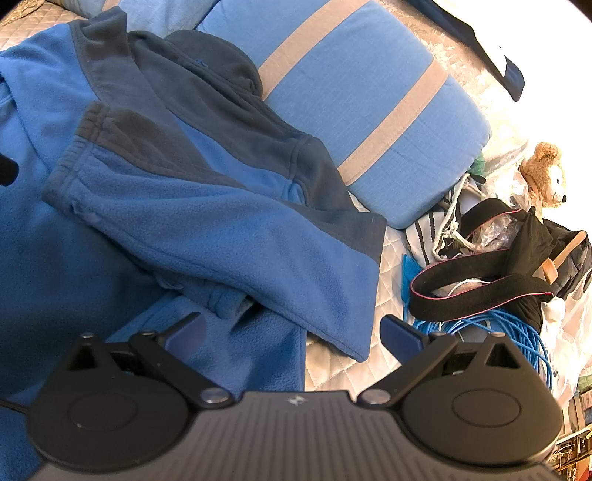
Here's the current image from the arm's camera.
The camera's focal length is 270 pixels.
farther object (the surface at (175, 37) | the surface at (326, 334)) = the surface at (175, 37)
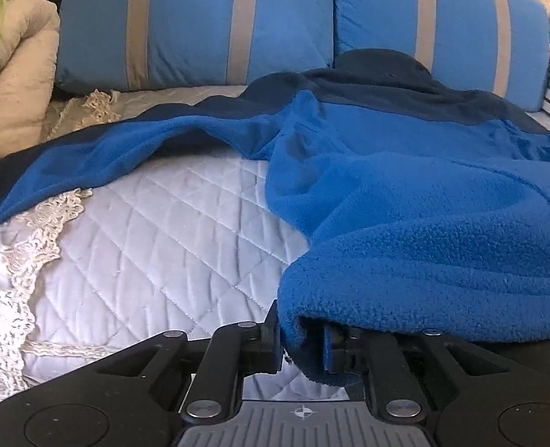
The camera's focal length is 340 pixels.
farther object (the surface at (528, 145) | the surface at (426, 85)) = the surface at (426, 85)
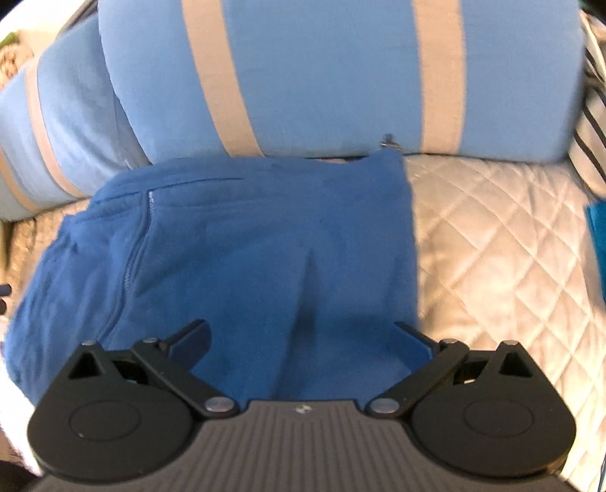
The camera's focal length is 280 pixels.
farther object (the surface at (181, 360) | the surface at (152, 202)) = the surface at (152, 202)
